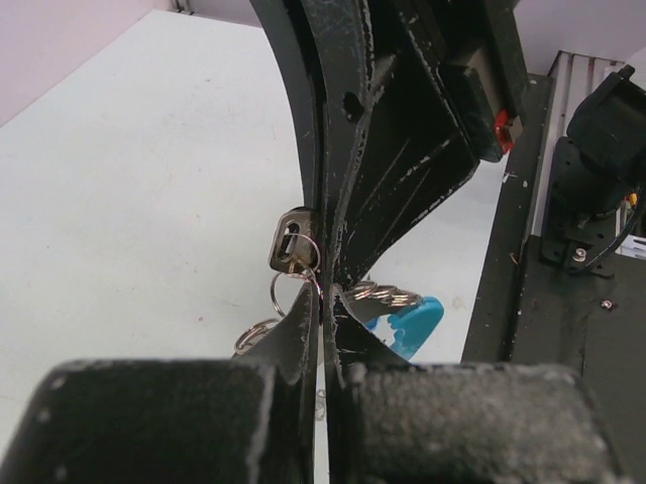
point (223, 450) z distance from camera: 3 cm
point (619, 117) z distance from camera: 34 cm
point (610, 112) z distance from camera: 34 cm
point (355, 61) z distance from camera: 11 cm
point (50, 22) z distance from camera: 60 cm
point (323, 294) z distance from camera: 13 cm
